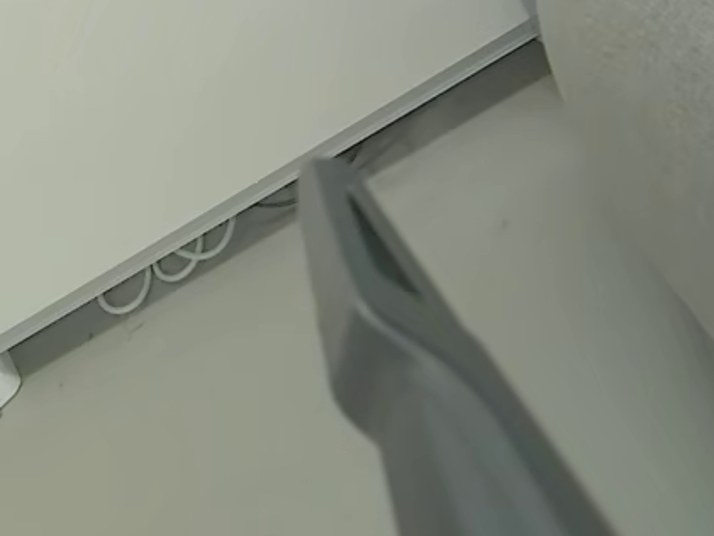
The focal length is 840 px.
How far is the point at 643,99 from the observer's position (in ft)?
1.194

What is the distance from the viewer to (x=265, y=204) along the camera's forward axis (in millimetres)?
884

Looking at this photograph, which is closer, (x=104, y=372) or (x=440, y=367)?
(x=440, y=367)

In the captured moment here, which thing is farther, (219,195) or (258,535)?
(219,195)

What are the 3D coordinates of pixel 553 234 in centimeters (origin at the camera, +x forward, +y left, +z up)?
(71.7, -15.0, 2.9)

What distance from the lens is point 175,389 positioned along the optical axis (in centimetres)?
78.3

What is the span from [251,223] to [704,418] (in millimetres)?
450

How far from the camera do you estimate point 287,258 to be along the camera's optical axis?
32.34 inches

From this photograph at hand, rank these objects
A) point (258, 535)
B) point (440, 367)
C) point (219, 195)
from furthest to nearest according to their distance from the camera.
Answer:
point (219, 195)
point (258, 535)
point (440, 367)

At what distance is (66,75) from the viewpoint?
25.73 inches

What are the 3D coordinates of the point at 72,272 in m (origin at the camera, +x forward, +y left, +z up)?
(0.789, 0.276, -0.009)

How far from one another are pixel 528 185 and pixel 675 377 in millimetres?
211

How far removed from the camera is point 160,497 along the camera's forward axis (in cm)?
71.4

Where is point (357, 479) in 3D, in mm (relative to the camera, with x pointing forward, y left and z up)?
(653, 4, -152)

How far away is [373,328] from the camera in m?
0.082

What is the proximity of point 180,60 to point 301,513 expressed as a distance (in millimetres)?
368

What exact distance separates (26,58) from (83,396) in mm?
361

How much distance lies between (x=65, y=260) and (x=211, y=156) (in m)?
0.179

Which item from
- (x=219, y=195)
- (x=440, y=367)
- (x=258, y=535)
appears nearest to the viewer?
(x=440, y=367)

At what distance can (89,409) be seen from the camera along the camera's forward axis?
0.812 m

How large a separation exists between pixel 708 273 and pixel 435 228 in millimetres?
385

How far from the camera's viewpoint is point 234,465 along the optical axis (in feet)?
2.308

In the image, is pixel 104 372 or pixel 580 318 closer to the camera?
pixel 580 318
